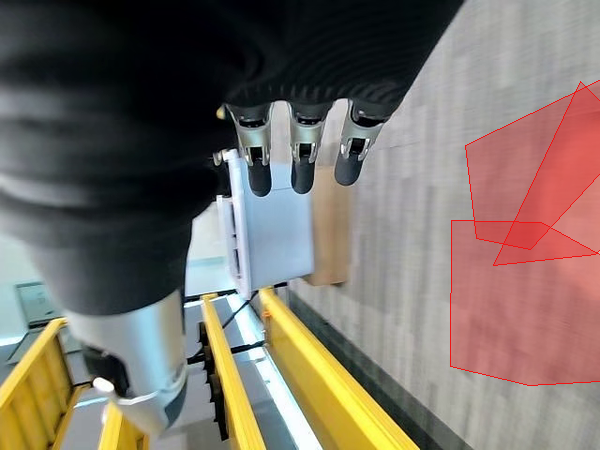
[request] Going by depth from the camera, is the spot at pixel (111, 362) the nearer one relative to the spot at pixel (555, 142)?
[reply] Yes
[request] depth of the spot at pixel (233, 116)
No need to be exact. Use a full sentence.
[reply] The z-distance from the camera to the spot at pixel (233, 116) is 0.13 meters.
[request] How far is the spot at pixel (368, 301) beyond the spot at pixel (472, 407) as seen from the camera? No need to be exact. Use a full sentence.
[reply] Subtracting the depth of the spot at pixel (472, 407) from that of the spot at pixel (368, 301) gives 0.27 meters.
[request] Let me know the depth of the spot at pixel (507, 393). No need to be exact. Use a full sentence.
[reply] The camera is separated from the spot at pixel (507, 393) by 0.58 meters.
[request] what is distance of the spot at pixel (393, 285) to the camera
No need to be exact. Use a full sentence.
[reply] Along the camera's viewing axis, the spot at pixel (393, 285) is 0.82 meters out.
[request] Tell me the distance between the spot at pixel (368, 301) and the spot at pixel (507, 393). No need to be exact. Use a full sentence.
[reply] A string stretched from the spot at pixel (368, 301) to the spot at pixel (507, 393) would measure 0.40 meters.
